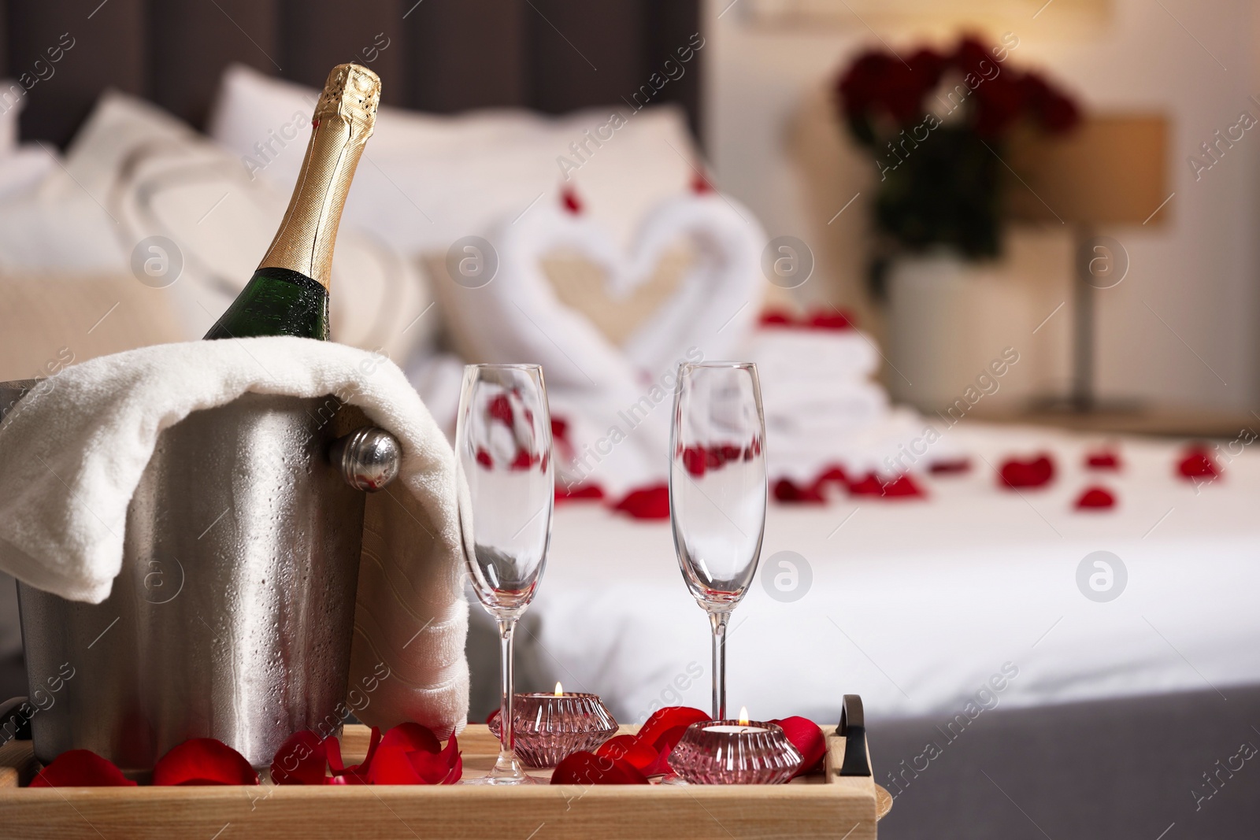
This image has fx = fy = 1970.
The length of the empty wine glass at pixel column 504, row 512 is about 0.8 feet.
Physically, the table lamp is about 1.4 feet in length.
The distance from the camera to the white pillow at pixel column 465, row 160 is 7.4 feet.
